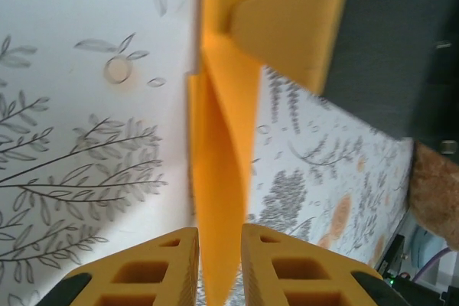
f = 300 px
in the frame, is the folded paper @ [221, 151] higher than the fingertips yes
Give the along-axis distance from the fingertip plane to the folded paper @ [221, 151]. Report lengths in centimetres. roughly 4.1 centimetres
